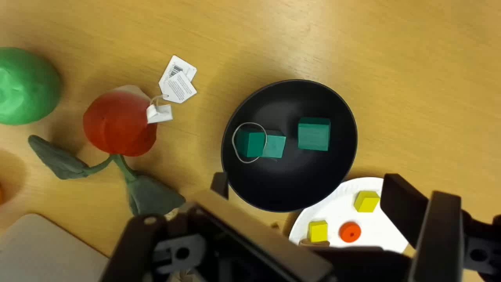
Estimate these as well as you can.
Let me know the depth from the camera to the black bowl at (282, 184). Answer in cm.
41.3 cm.
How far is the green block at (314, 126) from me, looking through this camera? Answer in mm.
370 mm.
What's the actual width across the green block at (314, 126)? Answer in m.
0.040 m.
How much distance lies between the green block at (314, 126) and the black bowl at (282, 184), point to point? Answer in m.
0.098 m.
